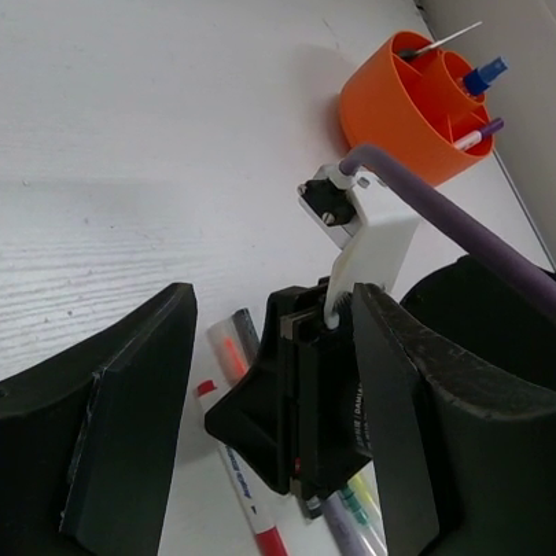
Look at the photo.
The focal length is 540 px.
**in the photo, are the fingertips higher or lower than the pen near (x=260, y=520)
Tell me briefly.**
In the photo, the fingertips appear higher than the pen near (x=260, y=520).

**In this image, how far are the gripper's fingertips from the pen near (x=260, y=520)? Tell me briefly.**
229 millimetres away.

